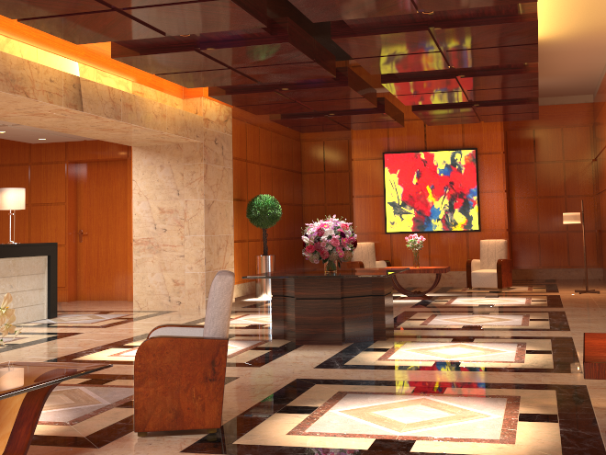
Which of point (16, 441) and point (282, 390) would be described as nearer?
point (16, 441)

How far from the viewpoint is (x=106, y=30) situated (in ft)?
26.6

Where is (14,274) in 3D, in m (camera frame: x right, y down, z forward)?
(-4.12, 0.66, 11.79)

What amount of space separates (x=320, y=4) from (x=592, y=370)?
4424 mm

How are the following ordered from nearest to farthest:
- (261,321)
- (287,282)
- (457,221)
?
(287,282) < (261,321) < (457,221)

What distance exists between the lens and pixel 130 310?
13659 mm

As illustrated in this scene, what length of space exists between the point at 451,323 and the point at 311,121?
235 inches

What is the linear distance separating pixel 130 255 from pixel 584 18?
8929mm

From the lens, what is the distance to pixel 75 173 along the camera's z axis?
52.3 feet

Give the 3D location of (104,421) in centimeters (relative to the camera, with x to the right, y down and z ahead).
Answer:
(-131, 127, 553)

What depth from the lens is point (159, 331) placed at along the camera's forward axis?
565cm

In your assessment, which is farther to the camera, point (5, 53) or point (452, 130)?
point (452, 130)

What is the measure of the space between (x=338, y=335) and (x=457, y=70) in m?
4.36

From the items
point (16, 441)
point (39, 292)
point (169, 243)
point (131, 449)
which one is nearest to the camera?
point (16, 441)

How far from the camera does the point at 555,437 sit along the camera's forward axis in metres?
4.77

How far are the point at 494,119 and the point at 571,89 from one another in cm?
311

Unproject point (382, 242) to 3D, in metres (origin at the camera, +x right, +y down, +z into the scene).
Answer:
(1.69, 0.31, 17.40)

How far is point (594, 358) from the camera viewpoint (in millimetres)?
4157

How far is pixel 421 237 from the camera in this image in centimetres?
1440

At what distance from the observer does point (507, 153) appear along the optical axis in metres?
18.8

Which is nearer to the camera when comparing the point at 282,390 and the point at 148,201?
the point at 282,390

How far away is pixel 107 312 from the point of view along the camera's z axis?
43.6 ft

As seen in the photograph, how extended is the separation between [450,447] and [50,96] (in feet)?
21.4
